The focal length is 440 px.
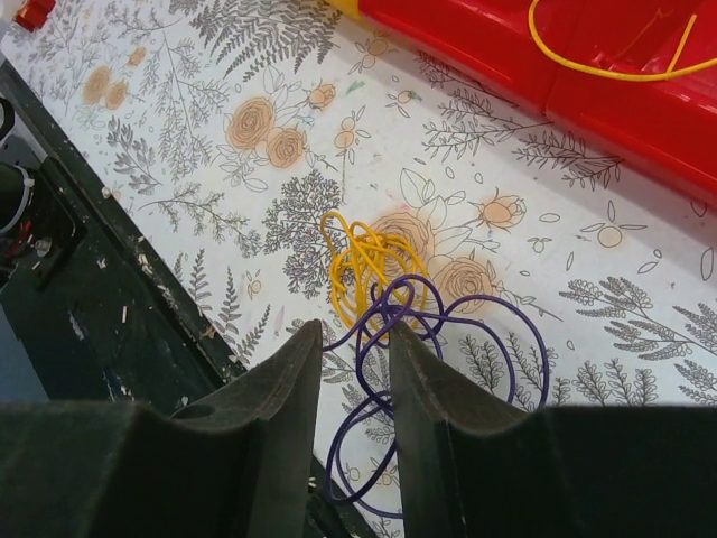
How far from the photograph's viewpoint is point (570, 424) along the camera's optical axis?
33mm

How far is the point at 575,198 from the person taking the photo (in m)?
0.19

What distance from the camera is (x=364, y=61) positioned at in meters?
0.27

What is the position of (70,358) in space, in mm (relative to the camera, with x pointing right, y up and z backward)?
(-221, -64, -334)

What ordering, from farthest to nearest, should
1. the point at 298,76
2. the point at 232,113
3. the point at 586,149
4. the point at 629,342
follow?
the point at 232,113 → the point at 298,76 → the point at 586,149 → the point at 629,342

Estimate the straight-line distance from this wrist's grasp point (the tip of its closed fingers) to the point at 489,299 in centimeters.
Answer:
8.0

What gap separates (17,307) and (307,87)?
1.061 ft

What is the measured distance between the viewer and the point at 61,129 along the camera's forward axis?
42.4 cm

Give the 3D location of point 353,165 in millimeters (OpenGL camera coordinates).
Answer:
(-3, 62, -253)

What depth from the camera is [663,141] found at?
0.497ft

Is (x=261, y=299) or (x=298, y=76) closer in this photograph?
(x=261, y=299)

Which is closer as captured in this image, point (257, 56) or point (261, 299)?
point (261, 299)

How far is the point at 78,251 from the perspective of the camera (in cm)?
36.7

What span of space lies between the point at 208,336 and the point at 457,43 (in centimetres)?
21.9

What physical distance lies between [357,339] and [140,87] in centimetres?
30.6

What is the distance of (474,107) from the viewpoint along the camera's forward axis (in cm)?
22.6

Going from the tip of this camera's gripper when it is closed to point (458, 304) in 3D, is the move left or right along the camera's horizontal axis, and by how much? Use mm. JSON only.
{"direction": "right", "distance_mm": 48}

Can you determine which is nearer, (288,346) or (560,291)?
(288,346)

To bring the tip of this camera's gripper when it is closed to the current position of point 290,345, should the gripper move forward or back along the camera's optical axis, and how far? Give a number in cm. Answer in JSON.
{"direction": "back", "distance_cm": 3.3}

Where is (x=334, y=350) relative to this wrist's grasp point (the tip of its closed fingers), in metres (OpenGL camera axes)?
(-0.011, -0.021, -0.082)

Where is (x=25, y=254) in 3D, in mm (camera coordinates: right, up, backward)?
(-303, 17, -395)

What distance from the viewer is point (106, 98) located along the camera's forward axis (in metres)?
0.39

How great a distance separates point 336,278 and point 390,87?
0.377 feet

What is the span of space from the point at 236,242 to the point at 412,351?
0.20 m

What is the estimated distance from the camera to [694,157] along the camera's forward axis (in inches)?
5.78

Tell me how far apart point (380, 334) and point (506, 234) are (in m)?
0.07

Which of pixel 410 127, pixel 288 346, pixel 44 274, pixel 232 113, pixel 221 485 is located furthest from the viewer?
pixel 44 274
